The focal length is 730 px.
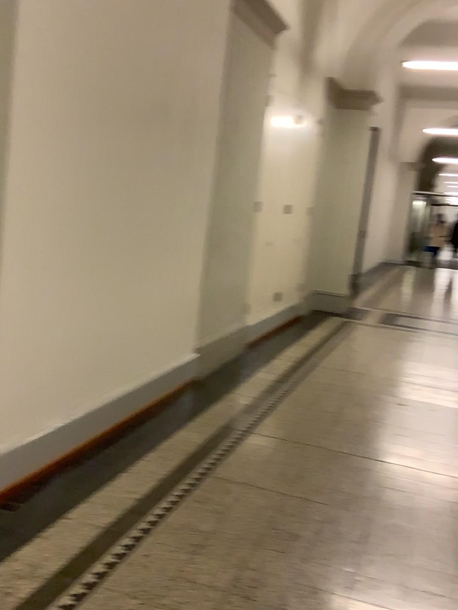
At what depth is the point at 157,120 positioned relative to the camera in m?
4.06

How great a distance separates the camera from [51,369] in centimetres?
339

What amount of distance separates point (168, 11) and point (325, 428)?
2710mm

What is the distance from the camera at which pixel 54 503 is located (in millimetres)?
3176

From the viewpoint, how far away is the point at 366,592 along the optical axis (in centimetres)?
279

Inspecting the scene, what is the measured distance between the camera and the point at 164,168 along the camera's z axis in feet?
14.0

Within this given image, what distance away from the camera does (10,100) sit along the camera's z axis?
2.74 metres

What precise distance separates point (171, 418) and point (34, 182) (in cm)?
206

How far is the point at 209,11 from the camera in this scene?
15.0 ft

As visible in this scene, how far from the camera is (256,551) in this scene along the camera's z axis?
2988 millimetres

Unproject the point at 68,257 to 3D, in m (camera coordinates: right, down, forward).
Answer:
(-0.75, -0.22, 3.37)

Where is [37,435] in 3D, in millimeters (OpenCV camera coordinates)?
(-883, 600, 3359)

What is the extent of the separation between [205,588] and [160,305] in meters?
2.17

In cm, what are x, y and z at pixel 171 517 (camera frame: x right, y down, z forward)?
(-25, 92, 320)

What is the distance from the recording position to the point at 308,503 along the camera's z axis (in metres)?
3.53
